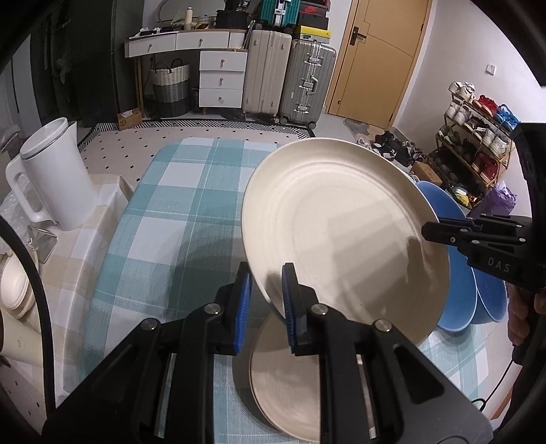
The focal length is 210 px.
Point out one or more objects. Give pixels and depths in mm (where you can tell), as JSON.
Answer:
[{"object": "white jug", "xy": [51, 178]}, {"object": "cream plate", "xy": [341, 232], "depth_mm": 184}, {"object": "bench", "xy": [163, 218], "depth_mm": 345}]

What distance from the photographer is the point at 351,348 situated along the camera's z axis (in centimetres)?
5.5

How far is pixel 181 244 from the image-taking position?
0.317 meters

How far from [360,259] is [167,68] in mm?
2150

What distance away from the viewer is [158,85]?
1542 millimetres

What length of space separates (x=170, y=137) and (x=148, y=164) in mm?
415

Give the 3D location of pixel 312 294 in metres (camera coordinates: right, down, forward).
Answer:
(0.023, 0.040, 0.095)

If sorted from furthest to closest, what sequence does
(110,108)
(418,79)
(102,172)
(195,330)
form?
(418,79), (110,108), (102,172), (195,330)

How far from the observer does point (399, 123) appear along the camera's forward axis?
2.543 m

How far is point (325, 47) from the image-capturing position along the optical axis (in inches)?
54.09

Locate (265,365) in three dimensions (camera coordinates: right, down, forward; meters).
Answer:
(-0.001, 0.186, 0.207)

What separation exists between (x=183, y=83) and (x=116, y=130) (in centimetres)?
83.3

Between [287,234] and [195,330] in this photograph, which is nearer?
[195,330]

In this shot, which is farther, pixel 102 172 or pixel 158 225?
pixel 102 172

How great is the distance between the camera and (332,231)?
7.19 inches

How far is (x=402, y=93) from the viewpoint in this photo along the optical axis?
213.0 centimetres

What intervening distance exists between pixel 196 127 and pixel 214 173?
154.8cm

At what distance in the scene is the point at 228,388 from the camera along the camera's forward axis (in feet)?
0.609
